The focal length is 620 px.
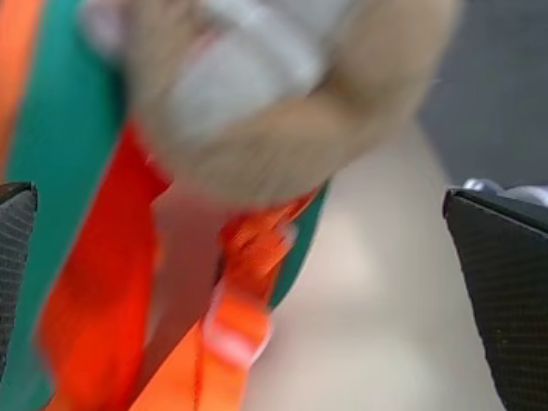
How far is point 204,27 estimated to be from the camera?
12.9 cm

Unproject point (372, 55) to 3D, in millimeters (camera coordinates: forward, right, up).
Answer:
(132, 21, 32)

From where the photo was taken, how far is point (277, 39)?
0.13 m

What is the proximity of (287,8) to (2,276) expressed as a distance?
0.08 meters

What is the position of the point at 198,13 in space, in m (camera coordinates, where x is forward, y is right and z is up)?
(0.129, -0.016, 0.041)

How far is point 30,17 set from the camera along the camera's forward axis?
12.5cm

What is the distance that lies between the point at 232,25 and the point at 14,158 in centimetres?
5.4

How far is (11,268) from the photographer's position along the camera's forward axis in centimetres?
9.0

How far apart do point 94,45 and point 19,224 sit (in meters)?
0.06

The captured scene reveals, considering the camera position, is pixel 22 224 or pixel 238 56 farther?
pixel 238 56

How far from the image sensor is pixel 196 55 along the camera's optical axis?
0.13m

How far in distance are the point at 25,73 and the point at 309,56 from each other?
6.0cm

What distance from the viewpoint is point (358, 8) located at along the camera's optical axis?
0.13m

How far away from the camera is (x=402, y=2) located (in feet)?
0.42

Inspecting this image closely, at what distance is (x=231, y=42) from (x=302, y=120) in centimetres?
2.3

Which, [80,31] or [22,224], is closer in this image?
[22,224]

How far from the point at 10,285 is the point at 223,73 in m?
0.06

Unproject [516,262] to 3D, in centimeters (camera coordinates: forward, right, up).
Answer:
(8.7, 3.2, -0.7)

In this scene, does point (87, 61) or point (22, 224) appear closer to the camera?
point (22, 224)

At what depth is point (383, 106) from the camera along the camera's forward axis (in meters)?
0.14

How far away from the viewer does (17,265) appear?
3.67 inches
